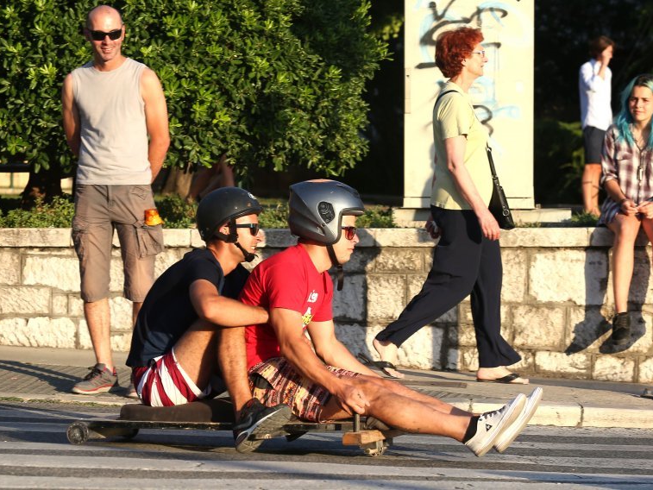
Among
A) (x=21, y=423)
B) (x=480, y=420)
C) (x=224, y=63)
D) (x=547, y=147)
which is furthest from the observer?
(x=547, y=147)

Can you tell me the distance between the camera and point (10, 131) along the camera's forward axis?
19528 millimetres

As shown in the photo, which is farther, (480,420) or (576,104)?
(576,104)

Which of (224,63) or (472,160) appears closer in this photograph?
(472,160)

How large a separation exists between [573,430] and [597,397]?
1.34m

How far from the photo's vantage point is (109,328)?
1550 cm

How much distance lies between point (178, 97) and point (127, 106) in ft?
14.6

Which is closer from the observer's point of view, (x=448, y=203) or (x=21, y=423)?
(x=21, y=423)

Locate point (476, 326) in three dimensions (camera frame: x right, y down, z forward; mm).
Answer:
(934, 507, 16189)

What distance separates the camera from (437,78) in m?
20.0

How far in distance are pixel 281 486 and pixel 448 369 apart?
817 centimetres

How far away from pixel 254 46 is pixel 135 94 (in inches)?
203

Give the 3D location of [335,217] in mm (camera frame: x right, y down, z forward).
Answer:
(37, -118, 11305)

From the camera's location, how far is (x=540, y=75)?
52319mm

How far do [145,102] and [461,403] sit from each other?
2580 mm

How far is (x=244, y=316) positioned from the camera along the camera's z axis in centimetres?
1095

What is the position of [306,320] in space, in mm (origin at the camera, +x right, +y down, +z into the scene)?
(-87, 331, 11406)

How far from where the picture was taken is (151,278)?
15.4 m

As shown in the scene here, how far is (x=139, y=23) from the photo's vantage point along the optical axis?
1962cm

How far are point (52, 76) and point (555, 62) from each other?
112 ft

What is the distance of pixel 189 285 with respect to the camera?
11530mm

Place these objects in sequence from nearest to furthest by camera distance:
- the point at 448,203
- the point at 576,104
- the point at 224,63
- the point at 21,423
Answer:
the point at 21,423 < the point at 448,203 < the point at 224,63 < the point at 576,104

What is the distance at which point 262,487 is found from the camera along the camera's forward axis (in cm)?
968
